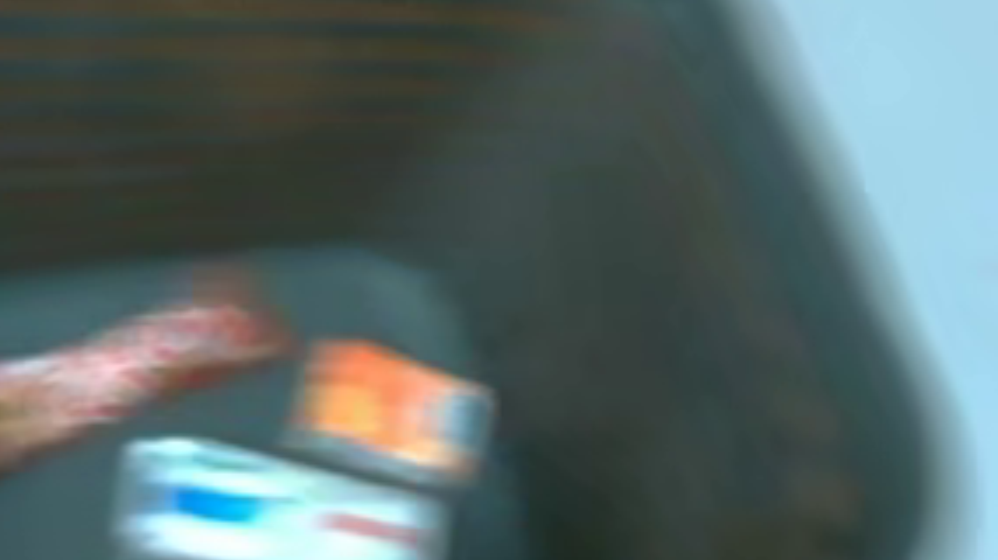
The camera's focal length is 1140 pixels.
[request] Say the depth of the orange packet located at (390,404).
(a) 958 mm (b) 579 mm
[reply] b
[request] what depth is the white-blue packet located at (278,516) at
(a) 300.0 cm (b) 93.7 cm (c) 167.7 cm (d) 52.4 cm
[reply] d
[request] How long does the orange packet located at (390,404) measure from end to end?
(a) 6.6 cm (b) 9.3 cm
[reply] b
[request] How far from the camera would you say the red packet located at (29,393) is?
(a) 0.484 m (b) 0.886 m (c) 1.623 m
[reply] a
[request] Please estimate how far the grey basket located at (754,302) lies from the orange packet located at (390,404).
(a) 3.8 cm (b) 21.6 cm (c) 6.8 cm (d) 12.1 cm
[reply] b
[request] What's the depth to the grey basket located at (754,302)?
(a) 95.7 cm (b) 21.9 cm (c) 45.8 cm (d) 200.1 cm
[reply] c
